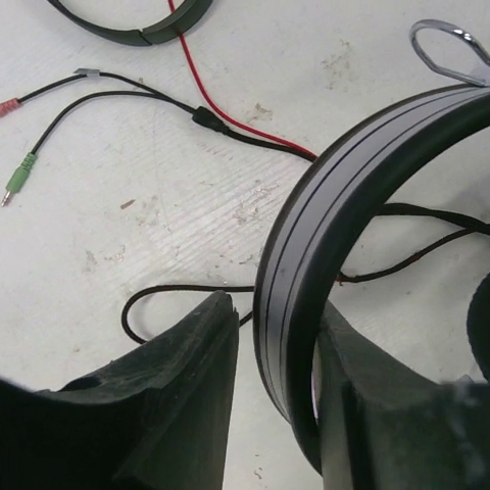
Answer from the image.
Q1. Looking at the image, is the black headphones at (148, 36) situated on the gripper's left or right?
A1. left

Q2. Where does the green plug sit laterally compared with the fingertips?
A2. 0.201 metres to the left

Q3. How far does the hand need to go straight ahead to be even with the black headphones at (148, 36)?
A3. approx. 0.239 metres

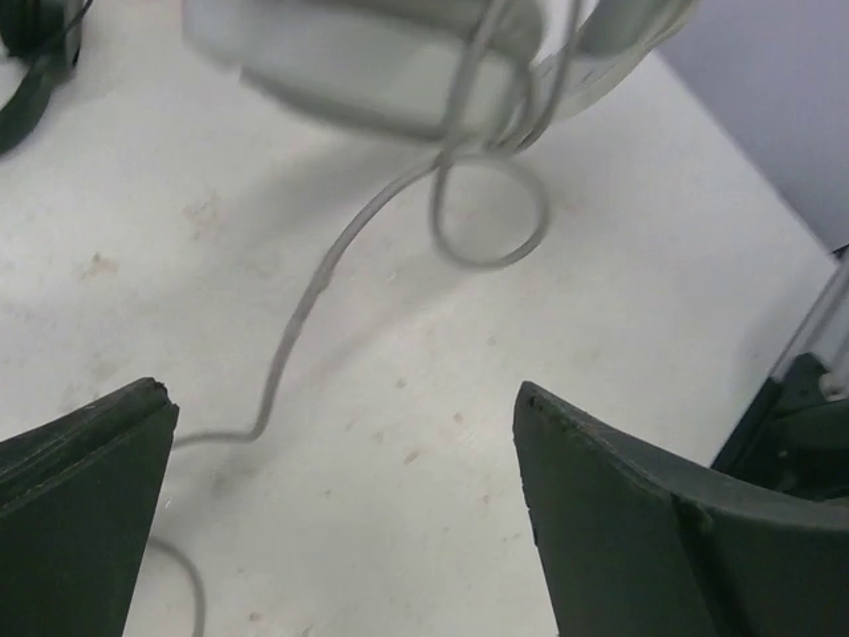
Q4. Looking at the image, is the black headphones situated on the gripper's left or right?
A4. left

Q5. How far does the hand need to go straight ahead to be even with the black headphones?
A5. approx. 0.230 metres

